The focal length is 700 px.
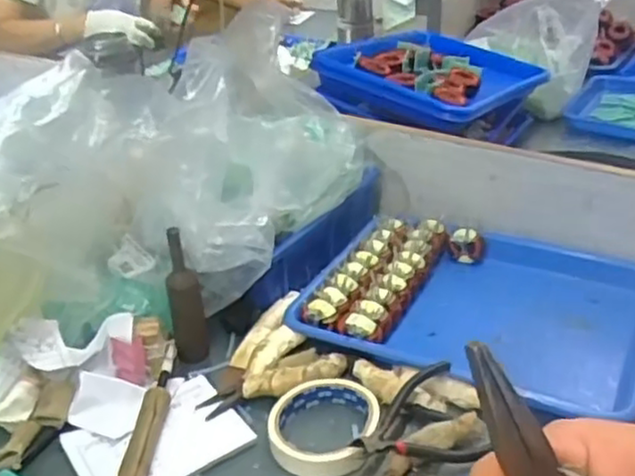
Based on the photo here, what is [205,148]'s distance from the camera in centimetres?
58.4

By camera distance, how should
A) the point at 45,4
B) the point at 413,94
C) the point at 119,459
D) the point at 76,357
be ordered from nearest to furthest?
the point at 119,459 < the point at 76,357 < the point at 413,94 < the point at 45,4

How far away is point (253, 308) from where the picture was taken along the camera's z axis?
74.2cm

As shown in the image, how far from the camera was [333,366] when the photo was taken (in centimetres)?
63.4

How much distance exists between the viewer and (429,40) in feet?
3.760

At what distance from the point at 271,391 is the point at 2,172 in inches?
14.15

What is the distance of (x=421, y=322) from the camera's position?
2.327 ft

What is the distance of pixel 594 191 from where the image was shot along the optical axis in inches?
29.12

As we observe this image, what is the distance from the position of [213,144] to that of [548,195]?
39.1cm

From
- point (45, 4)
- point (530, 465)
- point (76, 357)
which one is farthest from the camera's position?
point (45, 4)

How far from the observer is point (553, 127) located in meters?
1.105

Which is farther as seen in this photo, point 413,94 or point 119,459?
point 413,94

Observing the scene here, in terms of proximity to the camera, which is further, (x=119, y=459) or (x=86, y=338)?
(x=86, y=338)

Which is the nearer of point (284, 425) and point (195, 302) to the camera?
point (284, 425)

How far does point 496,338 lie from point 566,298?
104 mm

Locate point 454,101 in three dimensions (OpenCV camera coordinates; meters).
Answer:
(0.179, -0.179, 0.907)

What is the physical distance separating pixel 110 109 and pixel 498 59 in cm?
71.7

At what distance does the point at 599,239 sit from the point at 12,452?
0.613m

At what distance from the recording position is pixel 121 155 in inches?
23.86

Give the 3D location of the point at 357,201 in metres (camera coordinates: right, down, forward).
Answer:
(0.045, -0.041, 0.783)

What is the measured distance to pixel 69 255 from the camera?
25.69 inches

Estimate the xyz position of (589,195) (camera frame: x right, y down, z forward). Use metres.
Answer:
(0.294, -0.046, 0.747)

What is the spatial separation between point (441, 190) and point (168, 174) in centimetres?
36.9
